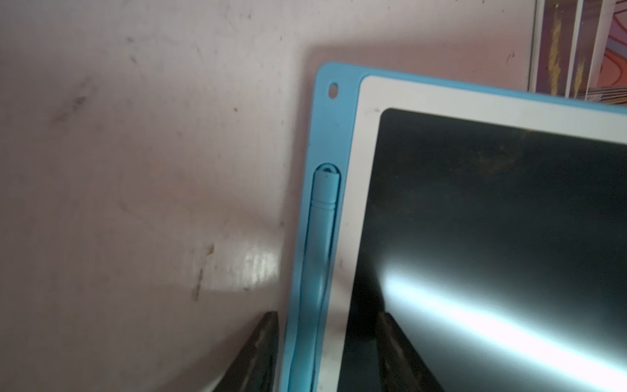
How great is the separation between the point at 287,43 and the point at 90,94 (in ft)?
0.181

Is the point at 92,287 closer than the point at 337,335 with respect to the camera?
Yes

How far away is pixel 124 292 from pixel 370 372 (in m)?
0.091

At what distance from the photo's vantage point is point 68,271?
0.060 metres

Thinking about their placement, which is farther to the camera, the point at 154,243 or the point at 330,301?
the point at 330,301

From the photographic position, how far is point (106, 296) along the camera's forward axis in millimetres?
66

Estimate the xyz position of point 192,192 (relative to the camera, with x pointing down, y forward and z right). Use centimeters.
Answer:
(-0.1, 7.2, -3.6)

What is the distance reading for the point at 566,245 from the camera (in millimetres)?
80

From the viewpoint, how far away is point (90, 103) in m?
0.057

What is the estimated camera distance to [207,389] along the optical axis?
0.087 m

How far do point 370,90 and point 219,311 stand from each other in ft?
0.283

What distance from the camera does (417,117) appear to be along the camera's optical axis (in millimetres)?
79

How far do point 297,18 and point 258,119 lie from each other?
1.38 inches

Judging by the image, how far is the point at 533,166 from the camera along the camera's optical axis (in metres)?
0.077

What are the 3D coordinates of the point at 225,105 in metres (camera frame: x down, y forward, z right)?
(-0.026, 0.073, -0.026)

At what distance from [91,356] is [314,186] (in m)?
0.075

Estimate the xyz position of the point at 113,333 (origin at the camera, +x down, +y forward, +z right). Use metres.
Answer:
(0.035, 0.068, -0.054)

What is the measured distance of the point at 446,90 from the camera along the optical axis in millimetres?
77

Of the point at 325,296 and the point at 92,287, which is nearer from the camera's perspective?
the point at 92,287

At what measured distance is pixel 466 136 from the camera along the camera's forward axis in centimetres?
7.8

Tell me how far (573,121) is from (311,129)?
0.085m
